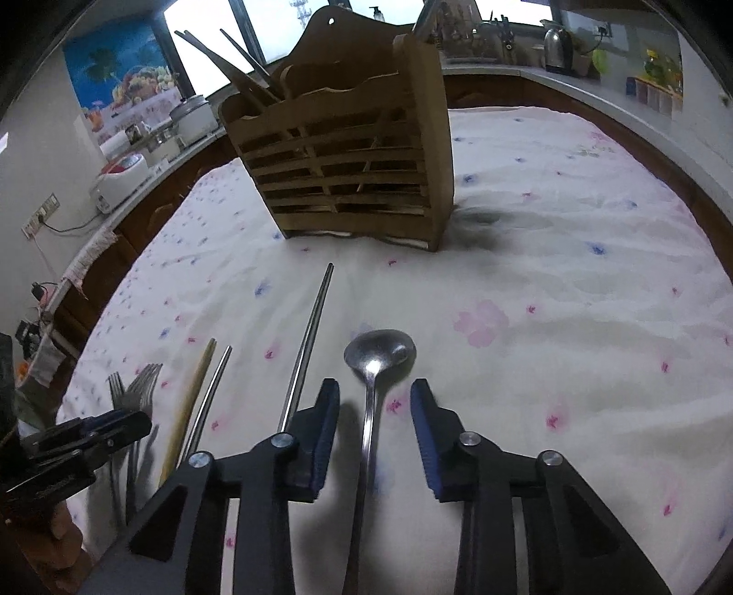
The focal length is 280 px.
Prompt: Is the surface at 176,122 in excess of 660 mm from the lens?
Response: Yes.

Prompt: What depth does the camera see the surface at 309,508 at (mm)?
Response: 96

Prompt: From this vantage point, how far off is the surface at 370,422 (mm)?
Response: 115

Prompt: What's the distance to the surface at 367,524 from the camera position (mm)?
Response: 88

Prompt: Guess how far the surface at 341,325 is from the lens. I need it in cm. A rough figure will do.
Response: 15

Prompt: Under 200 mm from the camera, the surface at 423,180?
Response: Yes.

